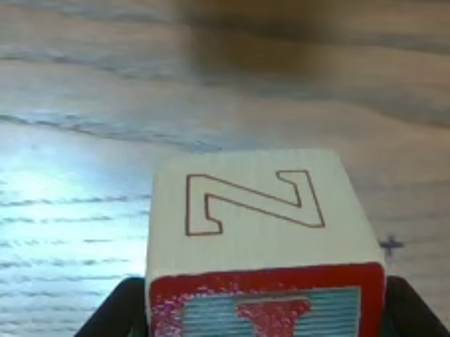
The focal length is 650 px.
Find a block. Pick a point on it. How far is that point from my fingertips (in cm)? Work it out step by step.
Where the fingertips would meet: pixel (251, 313), depth ~ 9.5 cm
Block: pixel (264, 276), depth ~ 7.8 cm
Ahead = object depth - fingertip depth = 7.8 - 9.5 = -1.7 cm
Right of the fingertips ~ 0.2 cm
Down from the fingertips ~ -1.0 cm
Total distance = sqrt(ahead**2 + right**2 + down**2) = sqrt((-1.7)**2 + 0.2**2 + (-1.0)**2) = 2.0 cm
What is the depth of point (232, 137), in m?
0.15
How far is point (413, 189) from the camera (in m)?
0.16
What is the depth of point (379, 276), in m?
0.08
